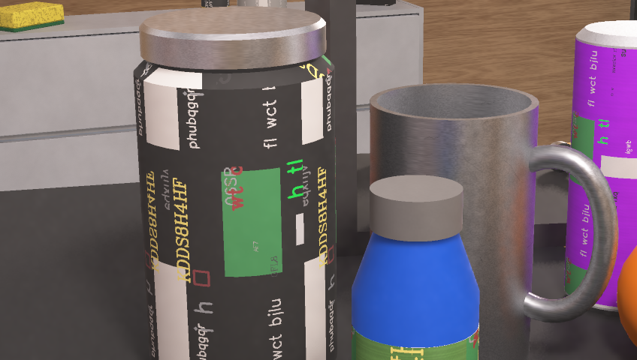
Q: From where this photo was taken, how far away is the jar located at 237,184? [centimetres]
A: 46.6 centimeters.
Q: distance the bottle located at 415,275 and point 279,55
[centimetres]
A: About 11.9 centimeters, straight-line.
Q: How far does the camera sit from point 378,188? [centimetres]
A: Depth: 39.1 centimeters.
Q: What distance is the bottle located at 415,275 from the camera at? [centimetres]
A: I'd estimate 38.1 centimeters.
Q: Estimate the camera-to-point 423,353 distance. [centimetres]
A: It's roughly 38.4 centimeters from the lens.
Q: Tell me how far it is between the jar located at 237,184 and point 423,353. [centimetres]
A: Roughly 11.6 centimeters.
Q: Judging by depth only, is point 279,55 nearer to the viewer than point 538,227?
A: yep
